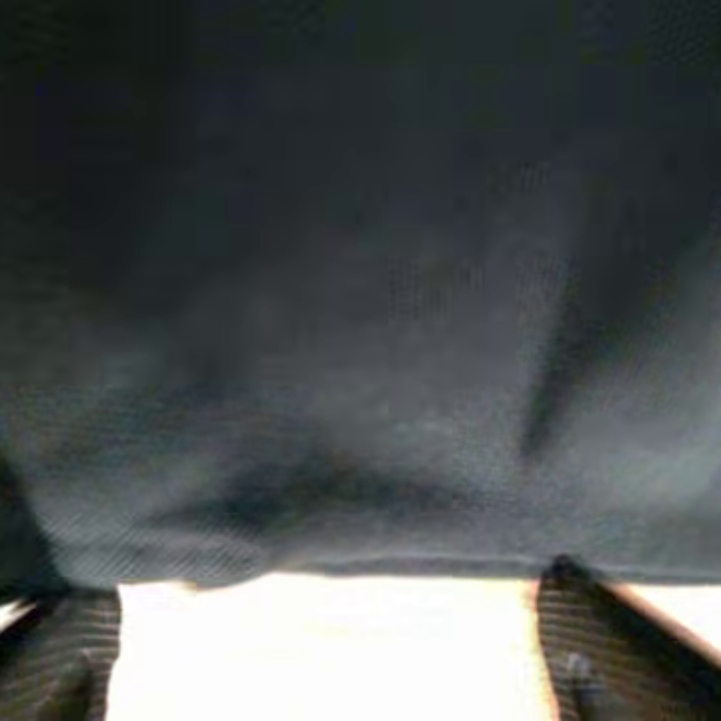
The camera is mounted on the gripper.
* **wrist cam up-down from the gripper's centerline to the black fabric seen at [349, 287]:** Up: 5 centimeters
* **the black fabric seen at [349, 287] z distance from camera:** 7 centimeters
